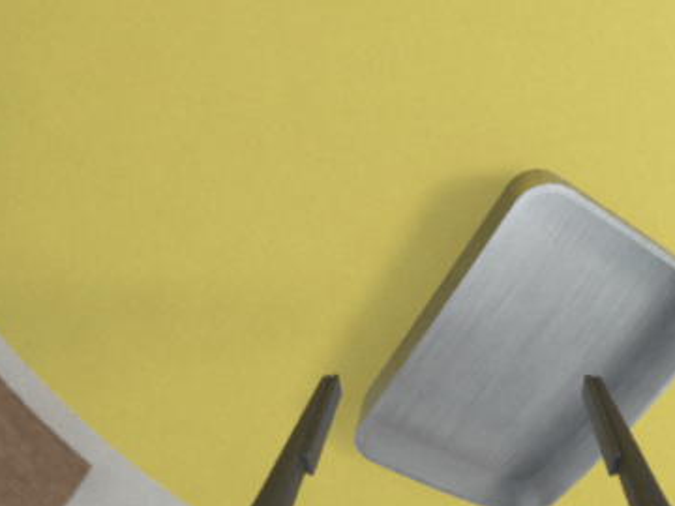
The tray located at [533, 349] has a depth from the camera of 25.2 cm.
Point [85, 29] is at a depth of 24.8 cm.
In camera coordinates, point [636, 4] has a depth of 18.2 cm.
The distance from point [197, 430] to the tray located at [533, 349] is 23.1 cm.
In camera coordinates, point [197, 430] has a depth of 33.1 cm.
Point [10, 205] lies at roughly 30.4 cm from the camera.
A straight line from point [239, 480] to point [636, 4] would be 39.1 cm long.
